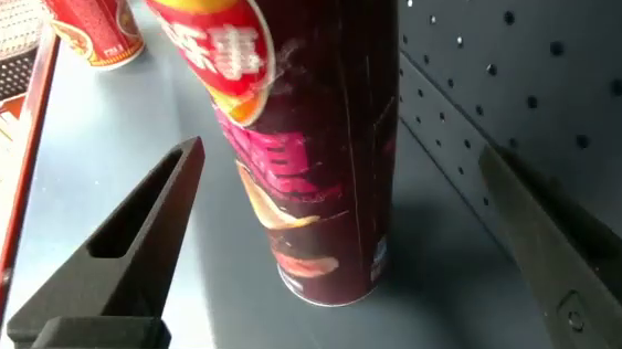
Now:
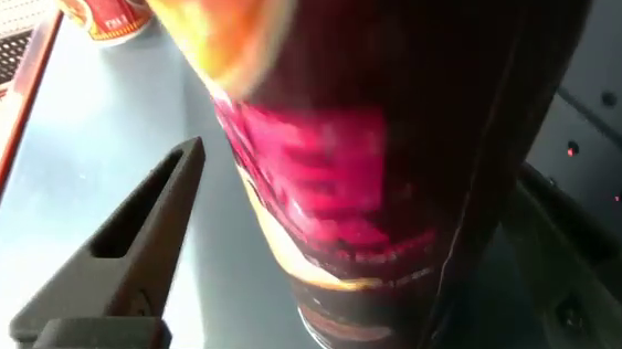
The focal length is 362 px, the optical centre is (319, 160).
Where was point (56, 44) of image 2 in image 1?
[56, 70]
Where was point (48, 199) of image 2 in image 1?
[67, 203]
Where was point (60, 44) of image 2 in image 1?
[60, 70]
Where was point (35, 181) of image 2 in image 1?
[54, 189]
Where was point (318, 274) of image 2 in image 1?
[285, 219]
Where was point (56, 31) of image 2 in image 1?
[55, 58]
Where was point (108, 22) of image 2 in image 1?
[106, 51]
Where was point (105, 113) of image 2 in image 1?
[108, 130]
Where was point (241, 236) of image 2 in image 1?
[232, 224]
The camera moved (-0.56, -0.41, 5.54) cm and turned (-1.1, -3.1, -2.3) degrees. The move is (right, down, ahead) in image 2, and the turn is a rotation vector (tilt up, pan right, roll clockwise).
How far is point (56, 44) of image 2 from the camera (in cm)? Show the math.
Match in image 1: (56, 70)
Lens distortion: small
With the camera's turn undone = (56, 70) rotated by (1.1, 3.1, 2.3) degrees = (87, 56)
Shift in x = 87 - 56 = 31 px
Pixels from centre = 87 - 319 = -232 px
Depth = (focal length * move right - pixels from centre * move ahead) / shift = (362 * (-0.56) - (-232) * 5.54) / 31 = (-202.72 - (-1285.28)) / 31 = 1082.56 / 31 = 34.9 cm
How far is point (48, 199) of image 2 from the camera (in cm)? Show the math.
Match in image 1: (67, 203)
Lens distortion: small
With the camera's turn undone = (67, 203) rotated by (1.1, 3.1, 2.3) degrees = (94, 185)
Shift in x = 94 - 48 = 46 px
Pixels from centre = 94 - 319 = -225 px
Depth = (focal length * move right - pixels from centre * move ahead) / shift = (362 * (-0.56) - (-225) * 5.54) / 46 = (-202.72 - (-1246.5)) / 46 = 1043.78 / 46 = 22.7 cm
